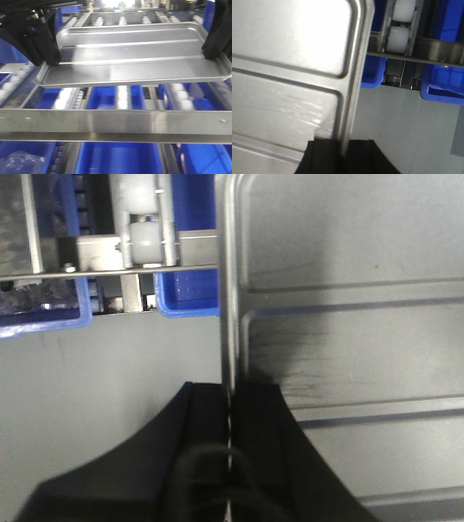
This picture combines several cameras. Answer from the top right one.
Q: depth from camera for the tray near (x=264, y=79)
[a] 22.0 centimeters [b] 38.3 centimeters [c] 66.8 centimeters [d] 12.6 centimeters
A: d
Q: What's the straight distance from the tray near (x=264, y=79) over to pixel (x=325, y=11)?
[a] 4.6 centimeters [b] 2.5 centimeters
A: a
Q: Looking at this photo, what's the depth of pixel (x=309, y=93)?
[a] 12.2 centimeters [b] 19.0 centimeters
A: a
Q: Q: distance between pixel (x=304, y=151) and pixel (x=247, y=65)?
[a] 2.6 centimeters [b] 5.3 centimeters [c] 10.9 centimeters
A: b
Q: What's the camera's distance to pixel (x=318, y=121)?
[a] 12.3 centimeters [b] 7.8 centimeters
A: a
